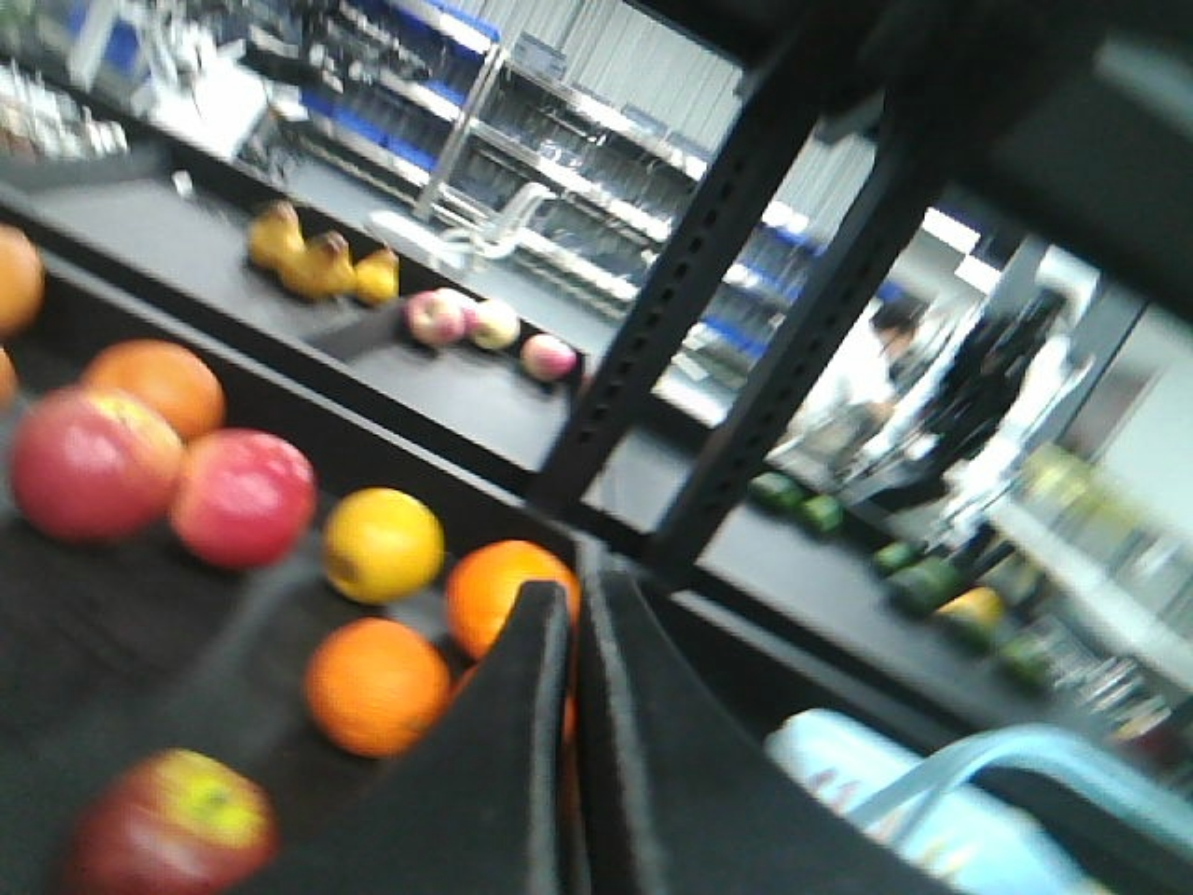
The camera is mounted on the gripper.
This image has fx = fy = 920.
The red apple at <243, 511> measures 85 millimetres across.
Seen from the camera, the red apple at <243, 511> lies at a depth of 584 millimetres.
